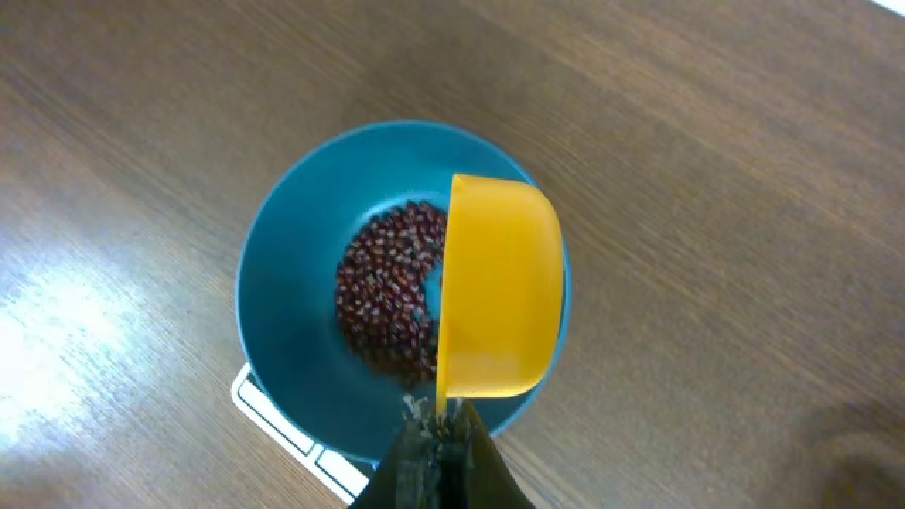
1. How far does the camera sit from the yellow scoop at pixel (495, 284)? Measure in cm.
9.4
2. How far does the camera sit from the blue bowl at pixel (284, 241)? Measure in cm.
25.9
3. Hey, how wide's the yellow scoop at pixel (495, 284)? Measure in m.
0.026
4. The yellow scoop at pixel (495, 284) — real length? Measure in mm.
49
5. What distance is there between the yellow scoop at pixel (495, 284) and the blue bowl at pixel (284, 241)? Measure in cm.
19.5
